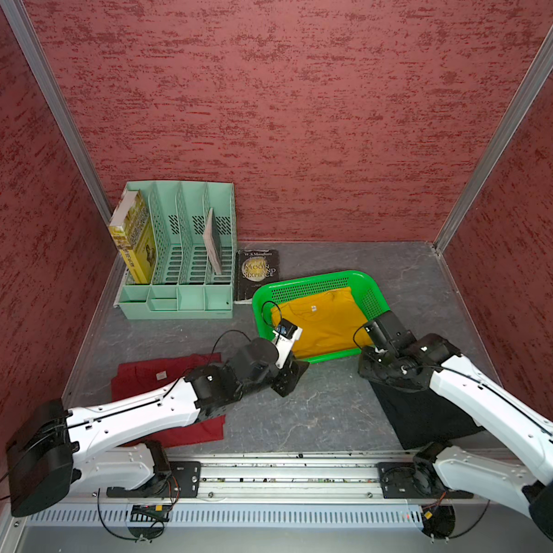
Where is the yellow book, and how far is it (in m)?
(131, 232), 0.946 m
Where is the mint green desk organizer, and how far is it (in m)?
(192, 224), 1.153 m
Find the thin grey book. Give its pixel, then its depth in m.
(211, 235), 0.997 m
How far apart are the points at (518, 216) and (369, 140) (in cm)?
44.9
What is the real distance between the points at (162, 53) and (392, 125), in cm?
61.8
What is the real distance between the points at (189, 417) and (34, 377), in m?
0.531
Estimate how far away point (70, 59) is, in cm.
80.2
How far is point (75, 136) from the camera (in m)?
0.923
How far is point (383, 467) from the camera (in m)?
0.765
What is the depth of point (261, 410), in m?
0.854
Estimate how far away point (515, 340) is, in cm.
89.8
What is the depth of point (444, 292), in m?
1.099
